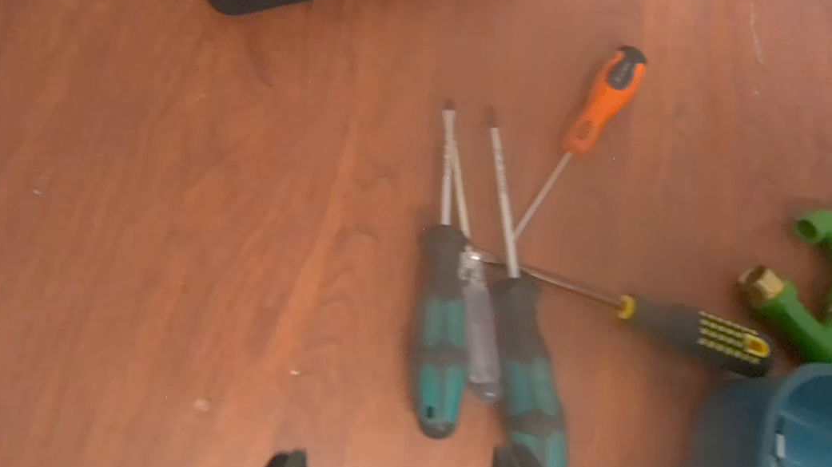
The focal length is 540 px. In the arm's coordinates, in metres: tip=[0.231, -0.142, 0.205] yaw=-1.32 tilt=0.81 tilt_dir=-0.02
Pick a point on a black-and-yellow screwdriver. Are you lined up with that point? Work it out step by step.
Black-and-yellow screwdriver: pixel (717, 341)
Going straight down, the gripper lands at: (301, 379)
Offset right in the picture ≈ 0.242 m
Offset up in the picture ≈ 0.018 m
Picture right, in the arm's axes = (cos(yaw), sin(yaw)) = (cos(-1.32), sin(-1.32)) = (0.248, -0.969)
Picture up, in the arm's axes = (-sin(yaw), cos(yaw)) = (0.969, 0.248)
Move = offset right × picture right + offset up × picture up = 0.242 × (0.248, -0.969) + 0.018 × (0.969, 0.248) = (0.077, -0.230) m
Target = tip + move = (0.231, -0.142) + (0.077, -0.230) = (0.308, -0.372) m
Length of the move = √(0.077² + (-0.230)²) = 0.243 m
Lined up (within 0.02 m)? 0.243 ≥ 0.02, so no
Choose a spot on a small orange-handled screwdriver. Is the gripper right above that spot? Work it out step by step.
Small orange-handled screwdriver: pixel (616, 85)
Going straight down, the gripper lands at: (301, 379)
Offset right in the picture ≈ 0.194 m
Offset up in the picture ≈ 0.169 m
Picture right, in the arm's axes = (cos(yaw), sin(yaw)) = (cos(-1.32), sin(-1.32)) = (0.248, -0.969)
Picture up, in the arm's axes = (-sin(yaw), cos(yaw)) = (0.969, 0.248)
Move = offset right × picture right + offset up × picture up = 0.194 × (0.248, -0.969) + 0.169 × (0.969, 0.248) = (0.212, -0.146) m
Target = tip + move = (0.231, -0.142) + (0.212, -0.146) = (0.443, -0.288) m
Length of the move = √(0.212² + (-0.146)²) = 0.257 m
Lined up (within 0.02 m)? 0.257 ≥ 0.02, so no
